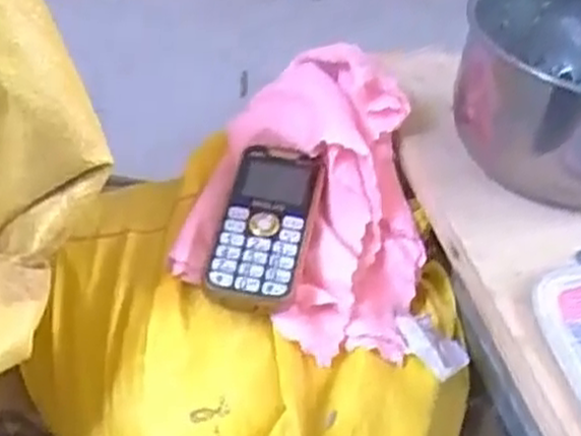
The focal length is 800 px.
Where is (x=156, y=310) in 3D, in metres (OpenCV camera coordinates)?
(-0.083, 0.057, 0.494)

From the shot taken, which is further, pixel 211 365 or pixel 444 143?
pixel 444 143

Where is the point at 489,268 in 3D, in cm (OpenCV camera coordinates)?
(11.6, 3.0, 46.8)

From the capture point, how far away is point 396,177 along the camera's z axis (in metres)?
0.579

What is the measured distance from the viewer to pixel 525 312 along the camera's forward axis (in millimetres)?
444

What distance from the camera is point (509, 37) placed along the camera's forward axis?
0.621m

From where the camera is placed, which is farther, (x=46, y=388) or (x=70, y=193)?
(x=46, y=388)

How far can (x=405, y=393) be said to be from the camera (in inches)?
19.32

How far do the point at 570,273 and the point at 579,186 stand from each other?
3.31 inches

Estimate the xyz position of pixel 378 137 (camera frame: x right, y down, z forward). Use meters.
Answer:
(0.062, -0.056, 0.574)

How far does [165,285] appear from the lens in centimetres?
50.5

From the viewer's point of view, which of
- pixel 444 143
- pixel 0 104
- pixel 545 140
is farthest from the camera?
pixel 444 143

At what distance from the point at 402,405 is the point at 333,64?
267mm

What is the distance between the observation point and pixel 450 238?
51.3 centimetres

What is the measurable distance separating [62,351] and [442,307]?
25.6 cm

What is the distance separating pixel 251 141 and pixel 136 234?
0.107 meters

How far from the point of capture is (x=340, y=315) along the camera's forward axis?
0.508 metres

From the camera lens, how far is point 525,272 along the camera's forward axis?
1.536 feet

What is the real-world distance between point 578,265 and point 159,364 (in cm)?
25.8

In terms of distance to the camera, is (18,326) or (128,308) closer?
(18,326)

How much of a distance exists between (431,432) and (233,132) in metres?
0.255

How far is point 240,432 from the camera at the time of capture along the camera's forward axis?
45.2 centimetres

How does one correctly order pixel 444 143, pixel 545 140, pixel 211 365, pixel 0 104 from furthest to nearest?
1. pixel 444 143
2. pixel 545 140
3. pixel 211 365
4. pixel 0 104
